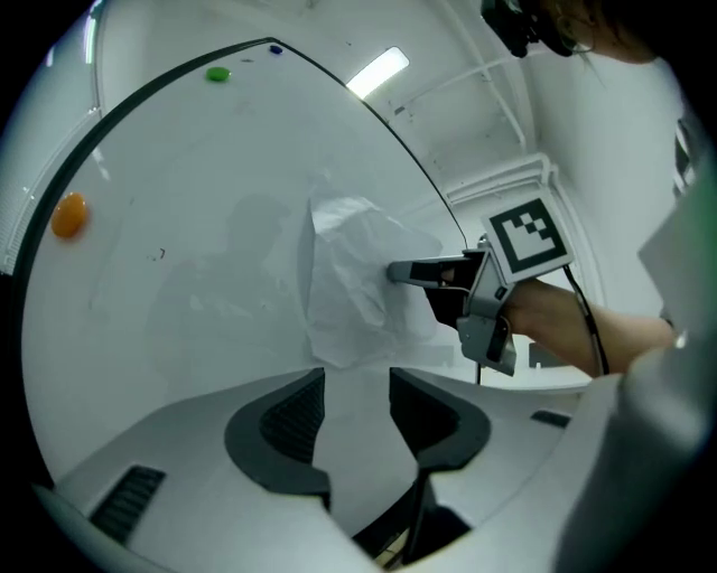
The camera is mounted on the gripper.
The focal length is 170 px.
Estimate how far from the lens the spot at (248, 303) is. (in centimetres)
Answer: 10.3cm
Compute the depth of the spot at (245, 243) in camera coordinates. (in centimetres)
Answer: 10.8cm
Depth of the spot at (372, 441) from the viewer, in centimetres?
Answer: 15.7cm
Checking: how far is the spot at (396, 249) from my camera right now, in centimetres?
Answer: 25.5cm
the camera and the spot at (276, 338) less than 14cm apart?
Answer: Yes
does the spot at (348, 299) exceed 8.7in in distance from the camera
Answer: No
